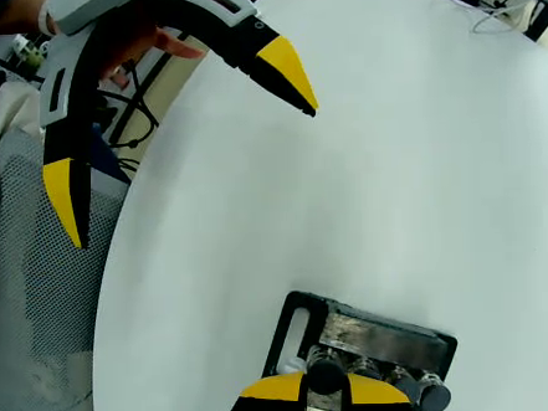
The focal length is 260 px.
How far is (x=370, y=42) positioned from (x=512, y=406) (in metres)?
0.40

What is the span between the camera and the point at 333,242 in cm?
18.4

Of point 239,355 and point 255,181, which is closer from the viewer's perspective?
point 239,355

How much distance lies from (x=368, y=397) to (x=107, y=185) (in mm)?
274

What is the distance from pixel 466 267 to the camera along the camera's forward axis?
0.523 feet

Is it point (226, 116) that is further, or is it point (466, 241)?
point (226, 116)

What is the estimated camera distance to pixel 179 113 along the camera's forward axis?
24.9cm

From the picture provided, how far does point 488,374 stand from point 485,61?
35.4cm

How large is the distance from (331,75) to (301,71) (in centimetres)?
11.8

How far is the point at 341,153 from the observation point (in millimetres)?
204

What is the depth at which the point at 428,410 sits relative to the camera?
8.9cm

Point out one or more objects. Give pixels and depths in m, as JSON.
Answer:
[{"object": "end stopper", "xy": [326, 371], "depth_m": 0.098}]

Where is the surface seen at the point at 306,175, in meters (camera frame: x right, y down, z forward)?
(0.025, -0.023, 0.203)

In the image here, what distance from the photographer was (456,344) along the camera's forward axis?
138mm

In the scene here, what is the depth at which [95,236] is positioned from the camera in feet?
0.76

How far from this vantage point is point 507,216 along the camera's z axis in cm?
16.3

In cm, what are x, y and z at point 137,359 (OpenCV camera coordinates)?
(-13.1, 13.0, 18.6)
